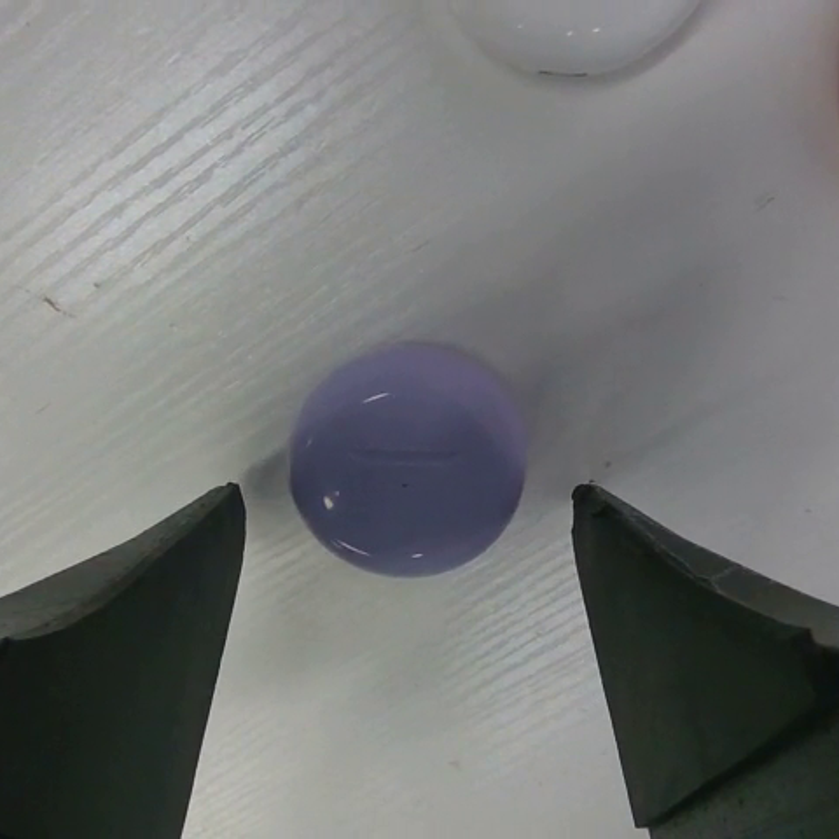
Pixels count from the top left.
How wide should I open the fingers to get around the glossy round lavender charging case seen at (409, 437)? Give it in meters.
0.048 meters
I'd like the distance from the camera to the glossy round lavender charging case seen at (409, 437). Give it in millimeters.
134 millimeters
